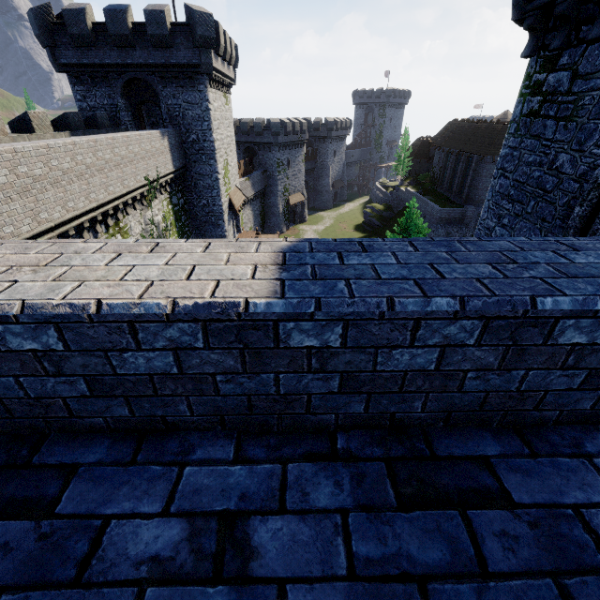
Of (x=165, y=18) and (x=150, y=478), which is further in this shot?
(x=165, y=18)

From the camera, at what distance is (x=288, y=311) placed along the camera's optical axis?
154cm

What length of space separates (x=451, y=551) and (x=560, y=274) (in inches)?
64.9

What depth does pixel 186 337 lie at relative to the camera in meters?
1.62

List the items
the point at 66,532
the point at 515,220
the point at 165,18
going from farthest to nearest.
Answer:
the point at 165,18
the point at 515,220
the point at 66,532

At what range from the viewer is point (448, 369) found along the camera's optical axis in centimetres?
178

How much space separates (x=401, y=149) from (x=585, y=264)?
59.0 meters

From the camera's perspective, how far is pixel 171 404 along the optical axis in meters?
1.89

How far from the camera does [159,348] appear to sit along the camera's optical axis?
5.41 ft

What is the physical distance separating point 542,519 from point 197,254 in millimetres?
2527

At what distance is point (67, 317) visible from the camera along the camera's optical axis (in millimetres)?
1532

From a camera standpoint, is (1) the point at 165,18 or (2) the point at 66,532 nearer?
(2) the point at 66,532

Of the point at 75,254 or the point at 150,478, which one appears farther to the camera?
the point at 75,254

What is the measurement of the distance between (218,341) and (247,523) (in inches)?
38.2

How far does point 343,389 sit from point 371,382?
0.18m

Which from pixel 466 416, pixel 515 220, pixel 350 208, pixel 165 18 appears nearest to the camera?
pixel 466 416

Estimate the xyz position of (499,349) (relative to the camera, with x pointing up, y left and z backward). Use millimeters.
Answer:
(-279, -1129, -1700)

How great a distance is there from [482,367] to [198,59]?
26.6m

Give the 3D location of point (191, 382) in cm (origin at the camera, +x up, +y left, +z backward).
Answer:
(-49, 65, -179)

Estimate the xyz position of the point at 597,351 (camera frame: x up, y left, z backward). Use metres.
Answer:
(-0.29, -1.71, -1.72)

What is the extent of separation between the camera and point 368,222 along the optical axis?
55688 millimetres

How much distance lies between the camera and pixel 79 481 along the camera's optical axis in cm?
176

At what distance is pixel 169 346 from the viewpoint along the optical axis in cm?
164
